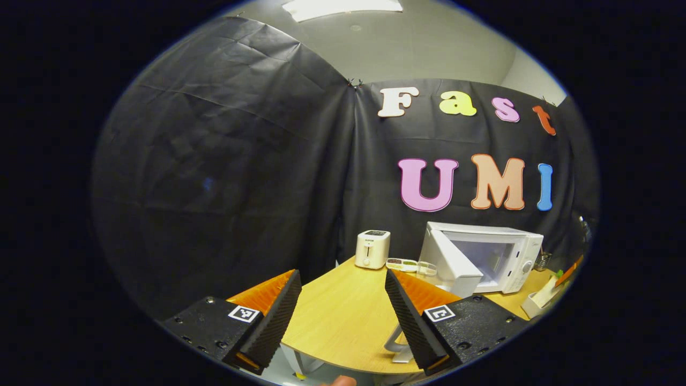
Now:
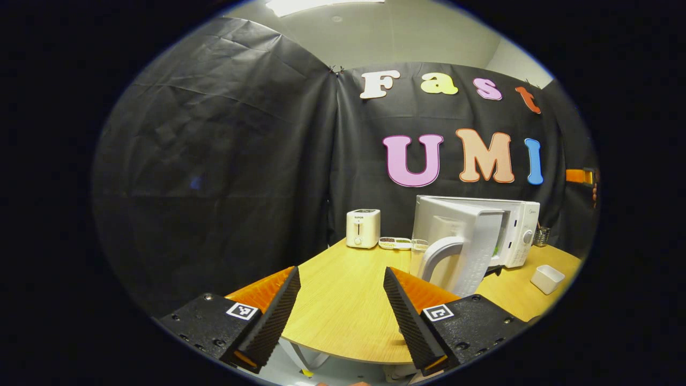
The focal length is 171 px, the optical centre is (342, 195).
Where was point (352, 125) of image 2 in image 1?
[369, 144]
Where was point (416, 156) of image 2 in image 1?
[430, 181]
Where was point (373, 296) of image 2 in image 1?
[376, 316]
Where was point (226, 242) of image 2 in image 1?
[239, 257]
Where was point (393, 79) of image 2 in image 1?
[412, 97]
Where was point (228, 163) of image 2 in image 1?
[244, 181]
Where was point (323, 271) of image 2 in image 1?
[331, 289]
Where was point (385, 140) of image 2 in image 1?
[400, 163]
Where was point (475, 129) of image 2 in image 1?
[491, 154]
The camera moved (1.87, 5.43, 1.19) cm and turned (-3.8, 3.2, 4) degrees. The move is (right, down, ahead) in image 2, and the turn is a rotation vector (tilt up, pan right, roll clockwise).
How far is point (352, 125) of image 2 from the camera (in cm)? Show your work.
Match in image 1: (369, 144)
Lens distortion: too large to triangulate
Estimated depth ~ 94.1 cm
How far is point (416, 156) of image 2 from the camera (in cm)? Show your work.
Match in image 1: (430, 181)
Lens distortion: too large to triangulate
Estimated depth ~ 78.1 cm
